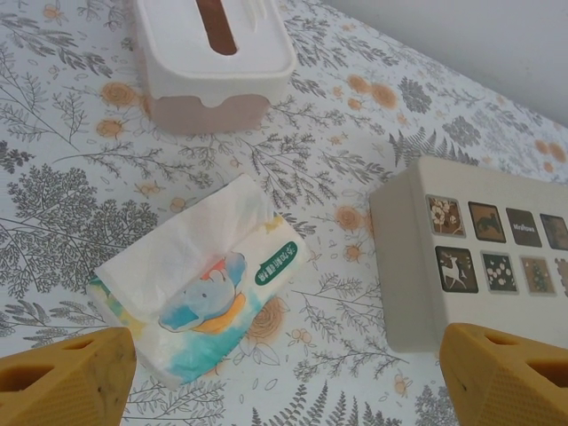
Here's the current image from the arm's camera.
| Hand cam up/down from the tool axis for the pink-and-white tissue box at pixel <213, 62> | up |
| the elephant-print tissue pack at pixel <199, 288> separation from fingertips | 6.0 inches |
| forward fingertip travel left to the pink-and-white tissue box at pixel <213, 62> | 9.2 inches |
| the pink-and-white tissue box at pixel <213, 62> L/R of the jaws | left |
